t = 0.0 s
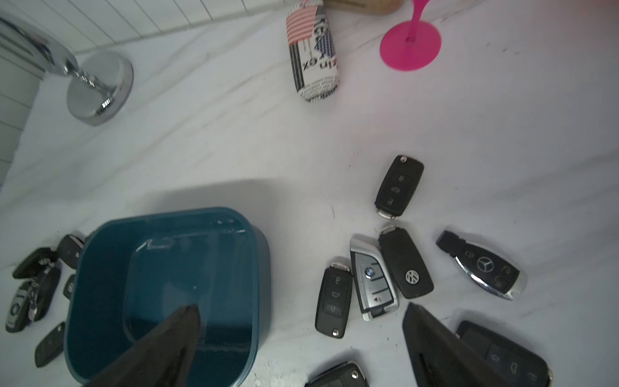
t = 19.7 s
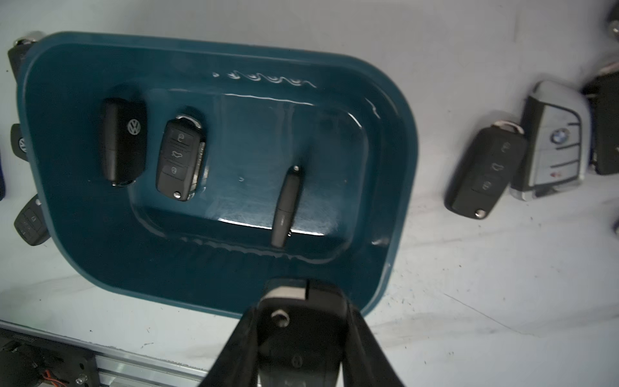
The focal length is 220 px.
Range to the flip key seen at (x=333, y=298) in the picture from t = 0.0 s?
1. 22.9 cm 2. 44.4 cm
1. 22.9 cm
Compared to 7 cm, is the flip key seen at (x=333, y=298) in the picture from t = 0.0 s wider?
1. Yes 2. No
2. No
